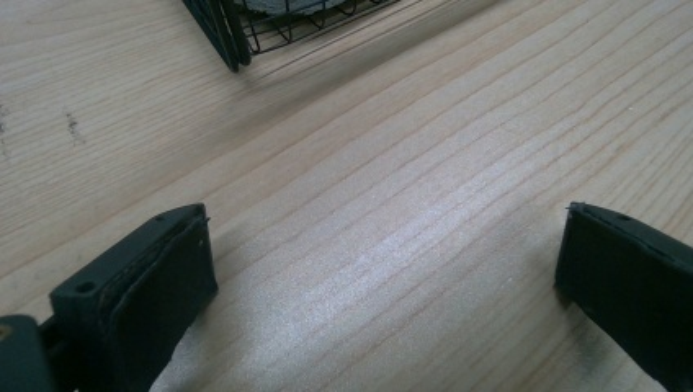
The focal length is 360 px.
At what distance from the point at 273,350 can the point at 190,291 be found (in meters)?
0.028

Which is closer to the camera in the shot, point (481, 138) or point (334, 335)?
point (334, 335)

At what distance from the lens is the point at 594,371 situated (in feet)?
0.282

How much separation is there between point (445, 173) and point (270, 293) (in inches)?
2.49

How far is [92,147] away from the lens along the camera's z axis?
11.6 cm

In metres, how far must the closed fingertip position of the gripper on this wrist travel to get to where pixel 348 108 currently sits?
0.039

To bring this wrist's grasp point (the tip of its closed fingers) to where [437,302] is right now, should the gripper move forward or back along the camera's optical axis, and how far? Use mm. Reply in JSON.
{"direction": "back", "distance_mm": 19}

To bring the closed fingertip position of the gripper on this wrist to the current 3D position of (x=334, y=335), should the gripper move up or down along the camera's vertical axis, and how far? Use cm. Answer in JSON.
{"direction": "down", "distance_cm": 2.9}

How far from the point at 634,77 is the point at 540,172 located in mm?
60

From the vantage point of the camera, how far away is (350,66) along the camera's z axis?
13.2 centimetres

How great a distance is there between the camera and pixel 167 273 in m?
0.067

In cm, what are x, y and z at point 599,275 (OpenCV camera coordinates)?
(5.4, 1.7, 7.4)

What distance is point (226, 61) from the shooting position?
0.124 m

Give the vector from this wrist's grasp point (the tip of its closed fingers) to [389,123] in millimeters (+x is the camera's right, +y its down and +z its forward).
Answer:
(4, -31, 7)

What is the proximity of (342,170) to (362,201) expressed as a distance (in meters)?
0.012

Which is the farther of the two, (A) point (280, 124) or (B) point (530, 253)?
(A) point (280, 124)

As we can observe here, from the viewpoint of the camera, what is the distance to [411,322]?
3.60 inches

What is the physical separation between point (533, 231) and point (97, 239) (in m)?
0.127

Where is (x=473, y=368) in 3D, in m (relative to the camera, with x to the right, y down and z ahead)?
(0.032, 0.043, 0.087)

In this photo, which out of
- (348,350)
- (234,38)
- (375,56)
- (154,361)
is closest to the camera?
(154,361)

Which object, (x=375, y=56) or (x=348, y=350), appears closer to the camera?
(x=348, y=350)

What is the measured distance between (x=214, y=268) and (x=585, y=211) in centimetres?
9.3

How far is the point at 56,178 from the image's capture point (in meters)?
0.111

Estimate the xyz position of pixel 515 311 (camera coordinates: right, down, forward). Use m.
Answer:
(0.045, 0.030, 0.092)

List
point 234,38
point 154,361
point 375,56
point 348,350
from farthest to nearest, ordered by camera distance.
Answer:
point 375,56 → point 234,38 → point 348,350 → point 154,361

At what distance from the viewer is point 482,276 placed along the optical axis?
97mm

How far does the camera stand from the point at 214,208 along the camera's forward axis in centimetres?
10.6
